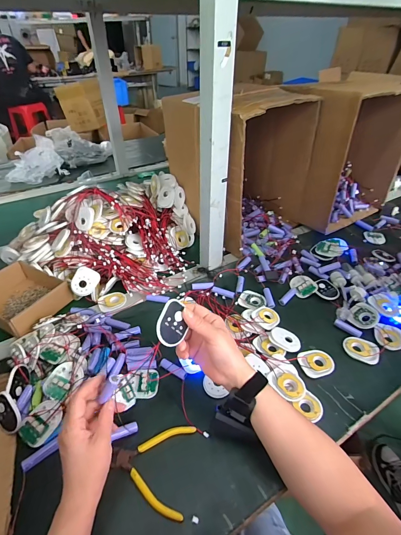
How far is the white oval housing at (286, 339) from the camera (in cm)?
53.9
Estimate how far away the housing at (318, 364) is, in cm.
50.2
